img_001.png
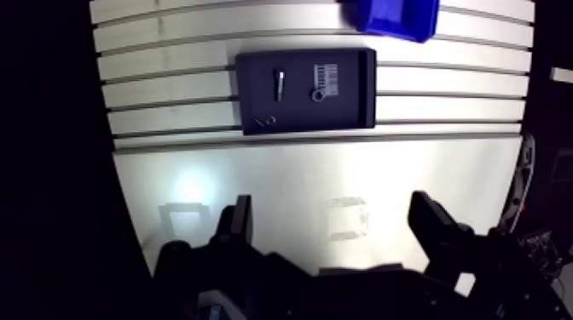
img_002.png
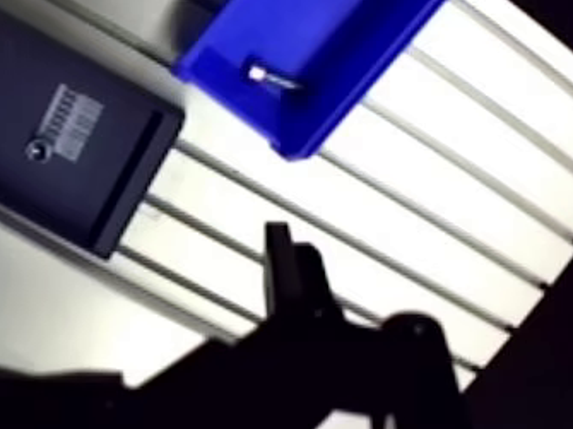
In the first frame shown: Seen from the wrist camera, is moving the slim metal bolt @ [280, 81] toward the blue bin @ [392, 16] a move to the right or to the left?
Right.

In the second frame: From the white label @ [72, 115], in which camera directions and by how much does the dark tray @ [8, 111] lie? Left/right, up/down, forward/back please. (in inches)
Left by 2.0in / up by 0.1in / forward by 0.0in.

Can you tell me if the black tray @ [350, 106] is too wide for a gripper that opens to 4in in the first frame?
Yes.

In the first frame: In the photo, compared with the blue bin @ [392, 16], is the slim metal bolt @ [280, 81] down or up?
Down.

